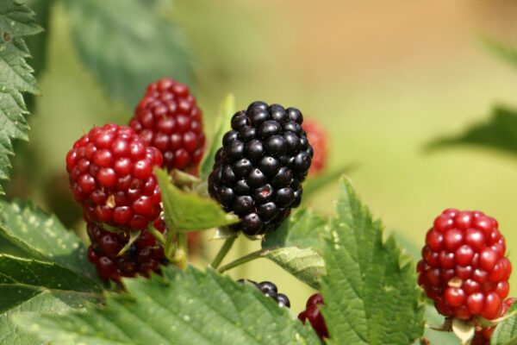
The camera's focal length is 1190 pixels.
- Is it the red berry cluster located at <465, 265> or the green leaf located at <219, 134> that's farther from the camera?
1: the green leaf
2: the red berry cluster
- 1
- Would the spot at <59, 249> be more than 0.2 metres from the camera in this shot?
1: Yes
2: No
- 1
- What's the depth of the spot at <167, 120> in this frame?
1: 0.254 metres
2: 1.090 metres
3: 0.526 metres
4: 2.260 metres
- 1
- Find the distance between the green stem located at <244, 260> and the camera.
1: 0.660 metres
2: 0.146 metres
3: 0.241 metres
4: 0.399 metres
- 3
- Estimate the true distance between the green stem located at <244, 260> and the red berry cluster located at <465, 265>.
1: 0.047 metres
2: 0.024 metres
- 1
